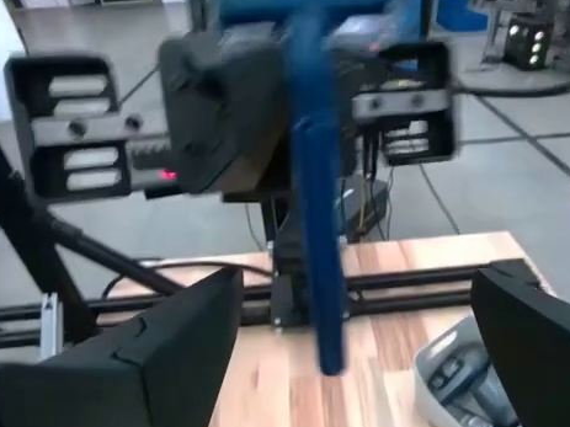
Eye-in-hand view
### Which has the larger distance to the camera, the spot at pixel (497, 172) or the spot at pixel (318, 151)?
The spot at pixel (497, 172).

### What's the depth to the spot at pixel (22, 272)? Roughly is fine. Write numbers in words.
Two hundred twenty-eight centimetres.

### From where the camera stands, is the spot at pixel (506, 148) or the spot at pixel (537, 326) closer?
The spot at pixel (537, 326).

